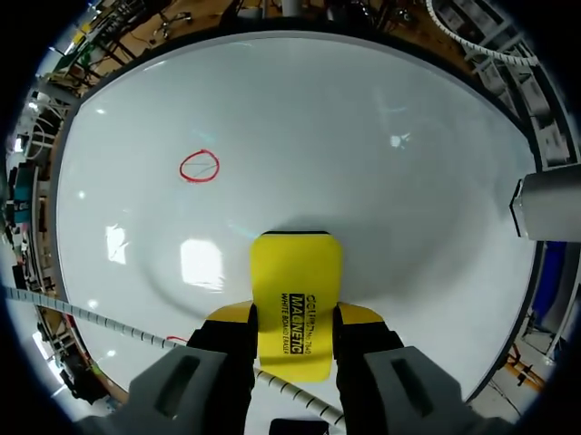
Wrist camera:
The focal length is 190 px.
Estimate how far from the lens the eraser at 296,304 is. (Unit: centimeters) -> Around 9.5 cm.
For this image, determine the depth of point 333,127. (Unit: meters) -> Estimated at 0.122 m.
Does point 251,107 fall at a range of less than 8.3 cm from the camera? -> Nope
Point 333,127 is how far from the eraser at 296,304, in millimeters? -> About 117 mm apart.
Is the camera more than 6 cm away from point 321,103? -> Yep
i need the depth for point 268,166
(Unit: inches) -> 4.9 in, roughly.
